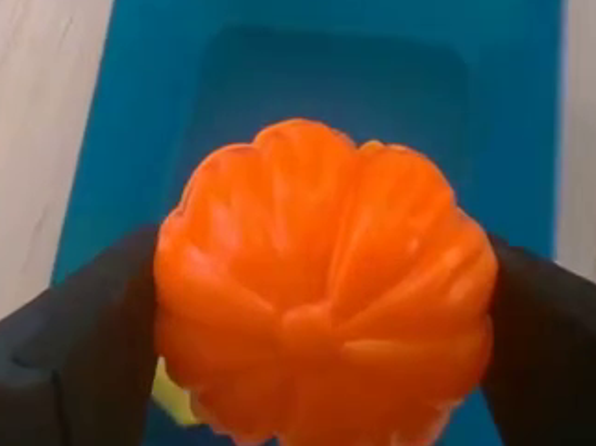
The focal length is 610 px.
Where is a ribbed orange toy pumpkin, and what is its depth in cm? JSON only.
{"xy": [326, 263], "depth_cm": 8.4}
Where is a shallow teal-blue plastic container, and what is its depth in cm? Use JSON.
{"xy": [360, 15], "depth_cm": 22.9}
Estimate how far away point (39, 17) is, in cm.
26.4
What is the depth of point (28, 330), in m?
0.065
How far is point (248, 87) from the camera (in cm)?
24.1
